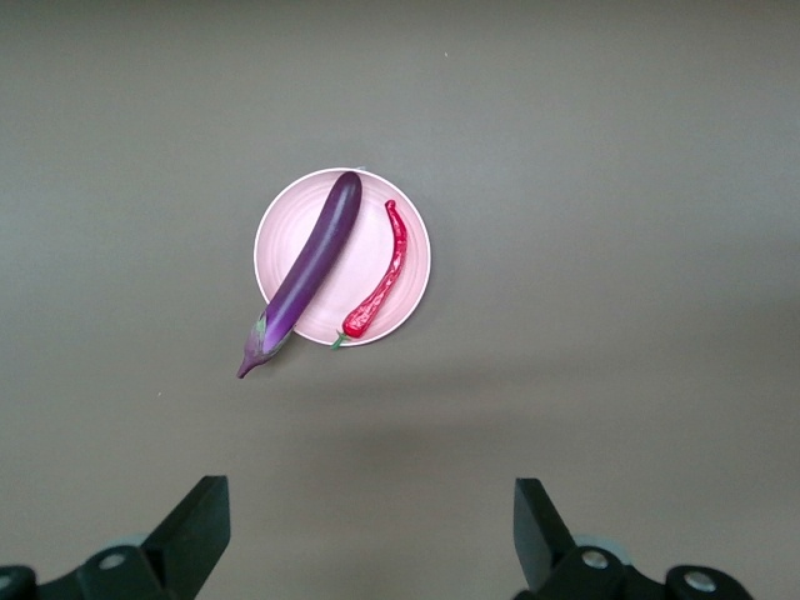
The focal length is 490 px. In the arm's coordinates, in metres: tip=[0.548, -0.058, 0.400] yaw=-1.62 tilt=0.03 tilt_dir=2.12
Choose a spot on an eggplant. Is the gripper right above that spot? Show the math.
Eggplant: pixel (273, 328)
Spot straight below the gripper: (405, 321)
Gap right in the image ≈ -0.139 m
Gap up in the image ≈ 0.003 m
Image right, in the arm's axes = (cos(yaw), sin(yaw)) = (cos(-1.62), sin(-1.62)) = (-0.049, -0.999)
Image up, in the arm's axes = (-sin(yaw), cos(yaw)) = (0.999, -0.049)
Move = gap right × image right + gap up × image up = -0.139 × (-0.049, -0.999) + 0.003 × (0.999, -0.049) = (0.010, 0.139) m
New position = tip + move = (0.548, -0.058) + (0.010, 0.139) = (0.558, 0.081) m
Length of the move = √(0.010² + 0.139²) = 0.139 m
Lined up (within 0.02 m)? 0.139 ≥ 0.02, so no
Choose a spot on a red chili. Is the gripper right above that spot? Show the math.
Red chili: pixel (356, 321)
Spot straight below the gripper: (405, 321)
Gap right in the image ≈ -0.053 m
Gap up in the image ≈ 0.003 m
Image right, in the arm's axes = (cos(yaw), sin(yaw)) = (cos(-1.62), sin(-1.62)) = (-0.049, -0.999)
Image up, in the arm's axes = (-sin(yaw), cos(yaw)) = (0.999, -0.049)
Move = gap right × image right + gap up × image up = -0.053 × (-0.049, -0.999) + 0.003 × (0.999, -0.049) = (0.006, 0.053) m
New position = tip + move = (0.548, -0.058) + (0.006, 0.053) = (0.554, -0.005) m
Length of the move = √(0.006² + 0.053²) = 0.053 m
Lined up (within 0.02 m)? 0.053 ≥ 0.02, so no
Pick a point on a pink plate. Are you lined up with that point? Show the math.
Pink plate: pixel (290, 218)
Spot straight below the gripper: (405, 321)
Gap right in the image ≈ -0.127 m
Gap up in the image ≈ 0.122 m
Image right, in the arm's axes = (cos(yaw), sin(yaw)) = (cos(-1.62), sin(-1.62)) = (-0.049, -0.999)
Image up, in the arm's axes = (-sin(yaw), cos(yaw)) = (0.999, -0.049)
Move = gap right × image right + gap up × image up = -0.127 × (-0.049, -0.999) + 0.122 × (0.999, -0.049) = (0.128, 0.121) m
New position = tip + move = (0.548, -0.058) + (0.128, 0.121) = (0.676, 0.063) m
Length of the move = √(0.128² + 0.121²) = 0.176 m
Lined up (within 0.02 m)? 0.176 ≥ 0.02, so no
